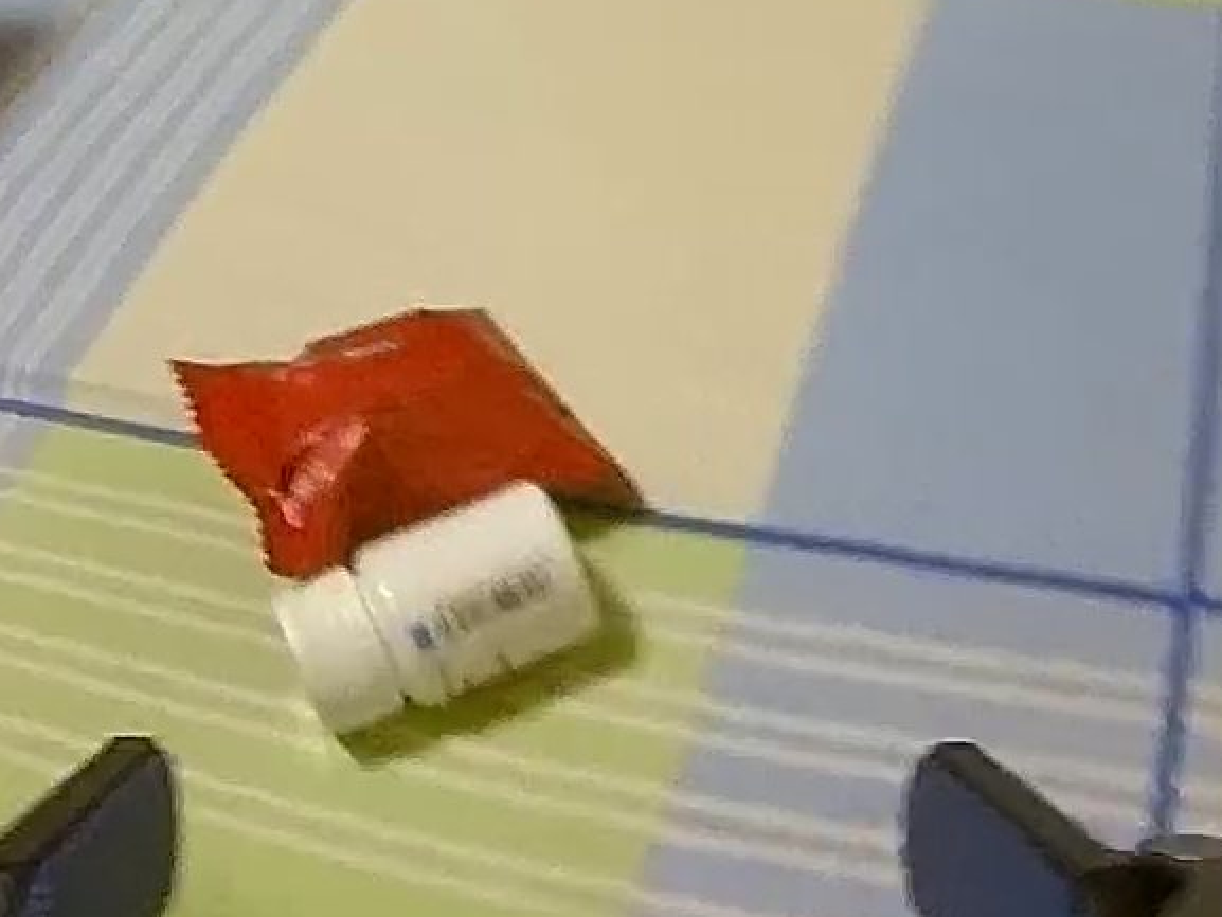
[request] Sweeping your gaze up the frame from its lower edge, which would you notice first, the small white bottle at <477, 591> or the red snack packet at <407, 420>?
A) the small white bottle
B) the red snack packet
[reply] A)
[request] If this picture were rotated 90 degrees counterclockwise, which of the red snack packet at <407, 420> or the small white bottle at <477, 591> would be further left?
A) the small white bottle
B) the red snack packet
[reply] B)
